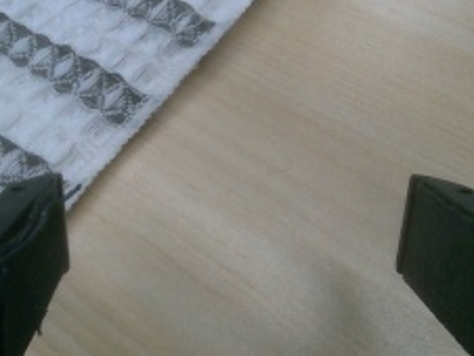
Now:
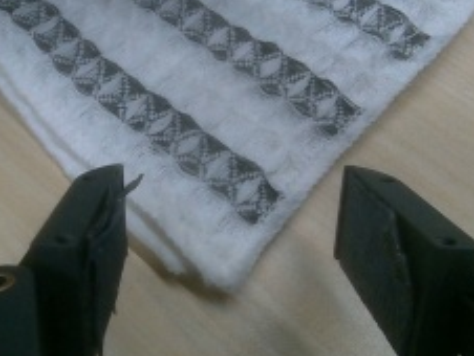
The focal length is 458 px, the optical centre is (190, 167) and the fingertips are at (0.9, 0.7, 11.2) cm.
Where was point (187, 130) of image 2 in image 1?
out of view
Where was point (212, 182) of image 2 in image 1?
[2, 179]
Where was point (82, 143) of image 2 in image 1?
out of view
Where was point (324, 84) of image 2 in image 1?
[113, 78]
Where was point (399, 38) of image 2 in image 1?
[185, 28]
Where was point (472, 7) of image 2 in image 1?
out of view
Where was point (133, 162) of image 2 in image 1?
out of view
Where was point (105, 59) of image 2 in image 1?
out of view
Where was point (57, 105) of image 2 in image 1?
out of view
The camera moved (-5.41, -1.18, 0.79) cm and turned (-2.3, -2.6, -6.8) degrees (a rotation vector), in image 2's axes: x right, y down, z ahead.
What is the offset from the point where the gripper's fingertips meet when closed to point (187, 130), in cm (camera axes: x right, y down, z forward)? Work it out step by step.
Same point in image 1: out of view, so can't triangulate
Depth ≈ 13.2 cm
Right of the camera = (x − centre x) × depth / focal length = (187 − 190) × 13.2 / 458 = -0.1 cm
Down from the camera = (y − centre y) × depth / focal length = (130 − 167) × 13.2 / 458 = -1.1 cm
From the fingertips = (right, down, depth) − fingertips = (-0.1, -1.1, 13.2) − (0.9, 0.7, 11.2) = (-1.0, -1.8, 2.0) cm
Would closing now pinch that exact spot? no
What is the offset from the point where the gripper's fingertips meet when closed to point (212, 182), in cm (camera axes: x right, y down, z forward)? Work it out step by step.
Same point in image 1: (2, 179)
Lens distortion: small
With the camera's turn undone = (2, 179) rotated by (2.3, 2.6, 6.8) degrees = (27, 140)
Disparity in x = 27 − 212 = -185 px
Pixels from centre = 27 − 190 = -163 px
Depth = (focal length × move right − pixels from centre × move ahead) / disparity = (458 × (-5.41) − (-163) × 0.79) / (-185) = (-2477.78 − (-128.77)) / (-185) = -2349.01 / (-185) = 12.7 cm
Right of the camera = (x − centre x) × depth / focal length = (212 − 190) × 12.7 / 458 = 0.6 cm
Down from the camera = (y − centre y) × depth / focal length = (182 − 167) × 12.7 / 458 = 0.4 cm
From the fingertips = (right, down, depth) − fingertips = (0.6, 0.4, 12.7) − (0.9, 0.7, 11.2) = (-0.3, -0.3, 1.5) cm
Would closing now pinch that exact spot? maybe
